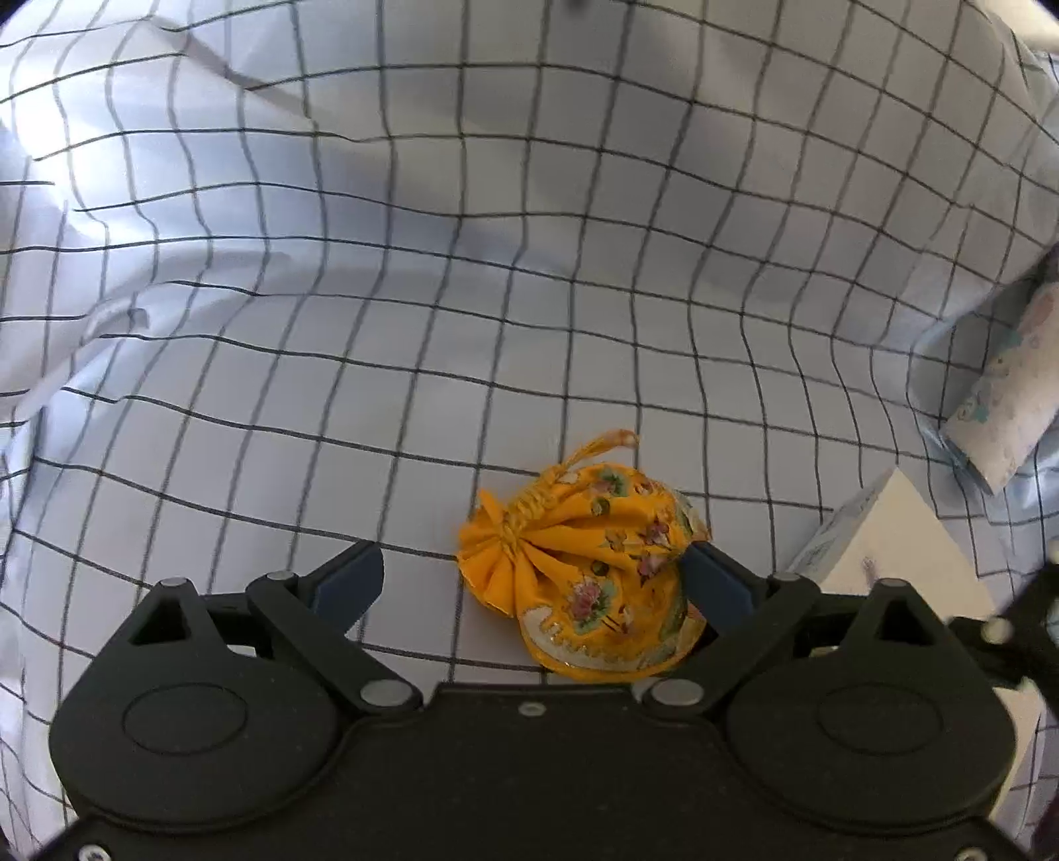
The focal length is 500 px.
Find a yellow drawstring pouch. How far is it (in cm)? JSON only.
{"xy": [582, 554], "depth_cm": 15.3}
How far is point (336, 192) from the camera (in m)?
0.197
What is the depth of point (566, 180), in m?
0.217
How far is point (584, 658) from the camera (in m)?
0.146
